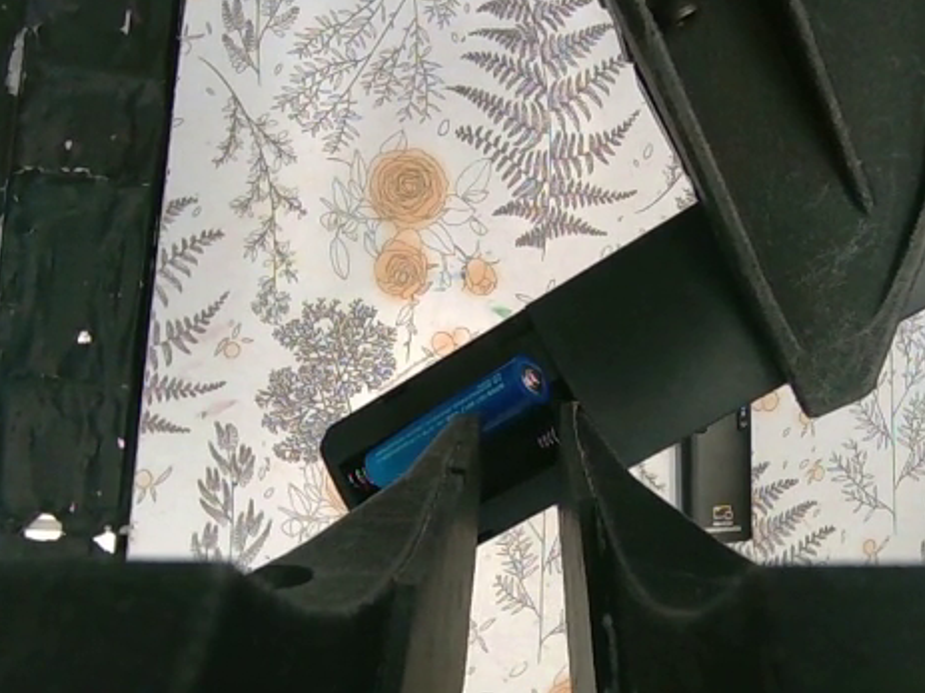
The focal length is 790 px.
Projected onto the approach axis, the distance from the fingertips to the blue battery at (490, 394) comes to 0.007 meters.
